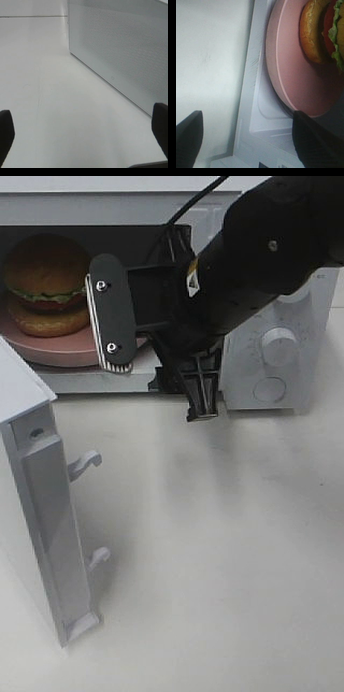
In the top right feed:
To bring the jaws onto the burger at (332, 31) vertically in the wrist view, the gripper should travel 0.05 metres up.
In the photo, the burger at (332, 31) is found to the right of the gripper.
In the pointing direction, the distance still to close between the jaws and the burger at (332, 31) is 0.13 metres.
